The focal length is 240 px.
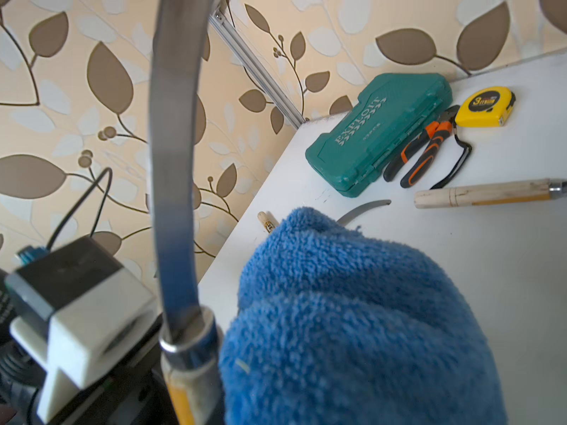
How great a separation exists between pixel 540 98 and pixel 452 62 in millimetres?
176

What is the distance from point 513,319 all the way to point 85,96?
0.86 m

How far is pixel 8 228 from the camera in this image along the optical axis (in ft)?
1.73

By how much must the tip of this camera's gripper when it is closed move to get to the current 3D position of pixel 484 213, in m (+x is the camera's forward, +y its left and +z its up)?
(0.204, -0.245, 0.048)

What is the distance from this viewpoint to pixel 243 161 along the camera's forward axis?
816mm

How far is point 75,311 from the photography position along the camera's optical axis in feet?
0.29

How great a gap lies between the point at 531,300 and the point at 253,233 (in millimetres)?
515

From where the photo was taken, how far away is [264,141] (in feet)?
2.78

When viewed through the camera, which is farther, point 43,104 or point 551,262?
point 43,104

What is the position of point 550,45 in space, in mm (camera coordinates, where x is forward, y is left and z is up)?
(370, -395, 232)

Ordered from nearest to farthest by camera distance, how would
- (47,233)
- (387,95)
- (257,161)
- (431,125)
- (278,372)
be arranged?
1. (278,372)
2. (431,125)
3. (387,95)
4. (47,233)
5. (257,161)

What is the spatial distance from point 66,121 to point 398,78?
2.503ft

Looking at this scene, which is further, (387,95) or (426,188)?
(387,95)

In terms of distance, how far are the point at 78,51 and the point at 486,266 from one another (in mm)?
875

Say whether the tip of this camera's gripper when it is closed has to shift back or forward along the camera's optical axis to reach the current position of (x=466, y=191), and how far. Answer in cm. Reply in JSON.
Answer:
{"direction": "forward", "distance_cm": 21.6}

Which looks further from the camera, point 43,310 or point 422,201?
point 422,201

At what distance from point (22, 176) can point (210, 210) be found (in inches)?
17.92

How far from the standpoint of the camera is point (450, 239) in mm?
310

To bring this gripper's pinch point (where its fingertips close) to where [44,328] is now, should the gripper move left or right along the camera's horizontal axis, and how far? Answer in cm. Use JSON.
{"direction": "left", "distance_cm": 9.1}

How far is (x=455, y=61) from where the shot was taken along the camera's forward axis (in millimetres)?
452

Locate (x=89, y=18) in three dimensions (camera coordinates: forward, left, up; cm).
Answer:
(54.6, 47.6, 44.0)

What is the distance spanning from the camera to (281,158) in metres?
0.79

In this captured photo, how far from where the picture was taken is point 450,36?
0.42m

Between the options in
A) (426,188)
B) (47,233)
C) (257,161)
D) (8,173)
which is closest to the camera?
(426,188)

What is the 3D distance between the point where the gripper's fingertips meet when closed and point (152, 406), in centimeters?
10.9

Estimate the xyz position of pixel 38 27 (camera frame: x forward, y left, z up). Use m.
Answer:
(0.503, 0.558, 0.391)

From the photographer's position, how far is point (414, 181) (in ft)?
1.26
